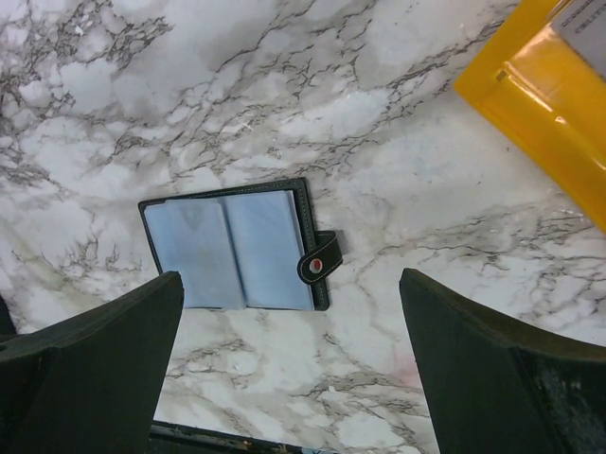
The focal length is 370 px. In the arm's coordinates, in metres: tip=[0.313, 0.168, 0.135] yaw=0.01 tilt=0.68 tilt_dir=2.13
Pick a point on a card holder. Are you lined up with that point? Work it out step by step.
Card holder: pixel (244, 246)
Going straight down, the gripper lands at: (363, 208)
Offset right in the picture ≈ -0.089 m
Offset up in the picture ≈ -0.035 m
Picture right, in the arm's axes = (cos(yaw), sin(yaw)) = (cos(0.01), sin(0.01)) = (1.000, 0.010)
Picture up, in the arm's axes = (-sin(yaw), cos(yaw)) = (-0.010, 1.000)
Move = offset right × picture right + offset up × picture up = -0.089 × (1.000, 0.010) + (-0.035) × (-0.010, 1.000) = (-0.089, -0.036) m
Target = tip + move = (0.313, 0.168) + (-0.089, -0.036) = (0.224, 0.132) m
Distance to move = √((-0.089)² + (-0.036)²) = 0.096 m
Lined up (within 0.02 m)? 0.096 ≥ 0.02, so no
